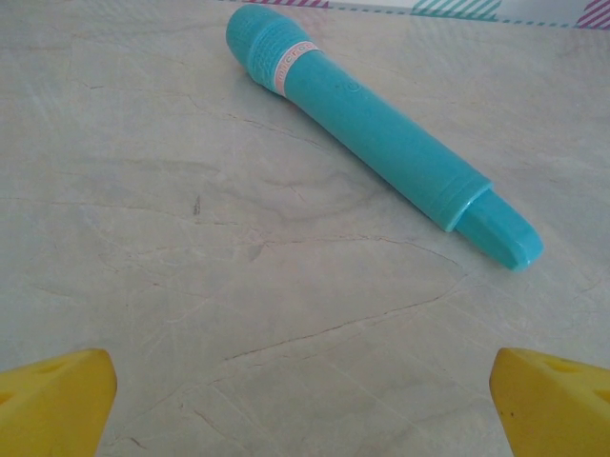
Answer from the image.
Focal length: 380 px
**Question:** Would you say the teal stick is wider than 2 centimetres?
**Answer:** Yes

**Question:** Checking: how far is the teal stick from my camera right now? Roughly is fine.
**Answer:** 20 centimetres

